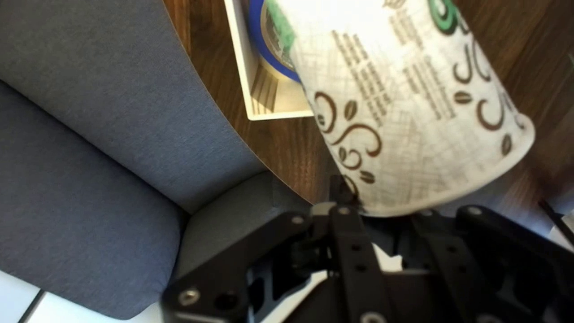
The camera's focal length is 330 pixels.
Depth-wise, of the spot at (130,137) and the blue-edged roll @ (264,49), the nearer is the blue-edged roll @ (264,49).
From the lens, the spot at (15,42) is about 91 centimetres away.
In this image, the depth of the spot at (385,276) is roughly 9 centimetres.
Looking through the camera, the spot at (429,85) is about 12 centimetres away.
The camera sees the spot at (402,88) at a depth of 12 centimetres.
